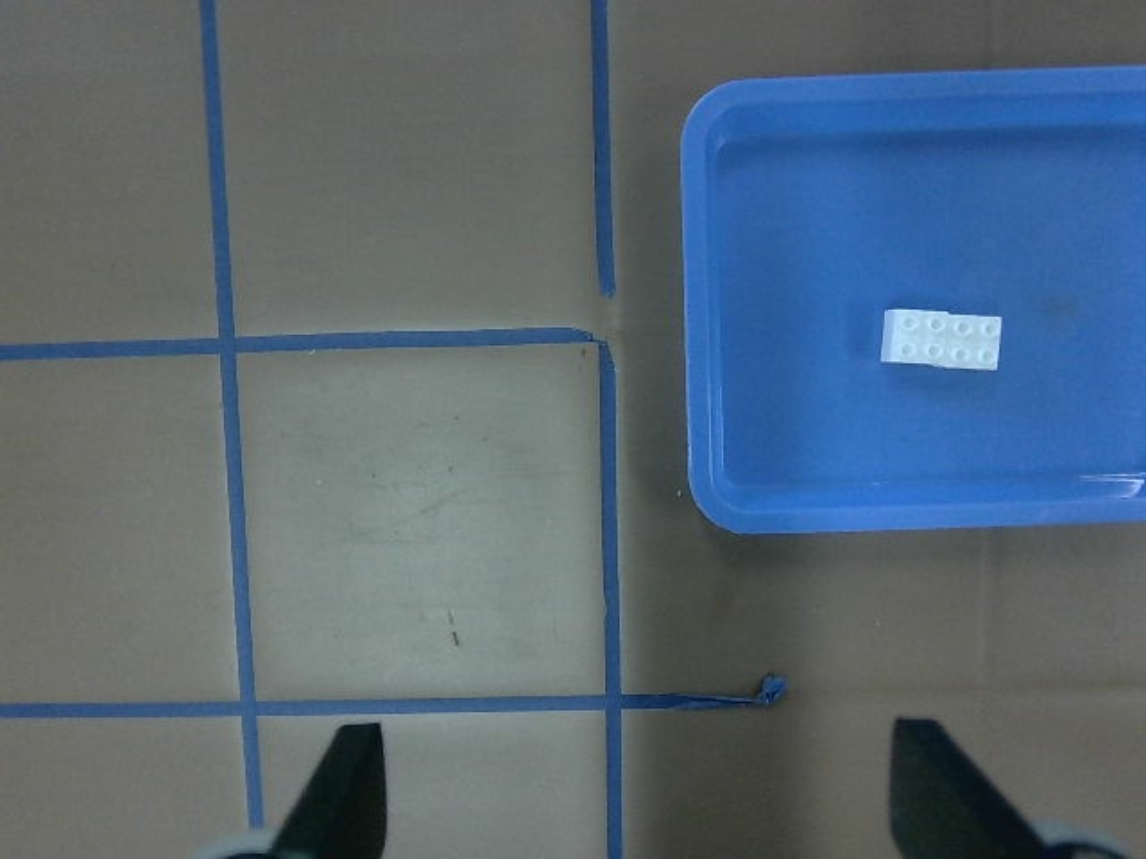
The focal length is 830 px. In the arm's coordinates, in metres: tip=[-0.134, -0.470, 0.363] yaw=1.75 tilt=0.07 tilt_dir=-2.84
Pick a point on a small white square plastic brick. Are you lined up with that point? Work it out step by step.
Small white square plastic brick: at (937, 339)
Spot straight below the gripper: (607, 496)
Offset right in the image ≈ 0.200 m
Offset up in the image ≈ 0.093 m
Image right, in the arm's axes = (cos(yaw), sin(yaw)) = (cos(1.75), sin(1.75)) = (-0.178, 0.984)
Image up, in the arm's axes = (-sin(yaw), cos(yaw)) = (-0.984, -0.178)
Move = offset right × image right + offset up × image up = 0.200 × (-0.178, 0.984) + 0.093 × (-0.984, -0.178) = (-0.127, 0.180) m
Goal = tip + move = (-0.134, -0.470) + (-0.127, 0.180) = (-0.261, -0.290) m
Distance to move = √((-0.127)² + 0.180²) = 0.220 m
Lined up (within 0.02 m)? 0.220 ≥ 0.02, so no
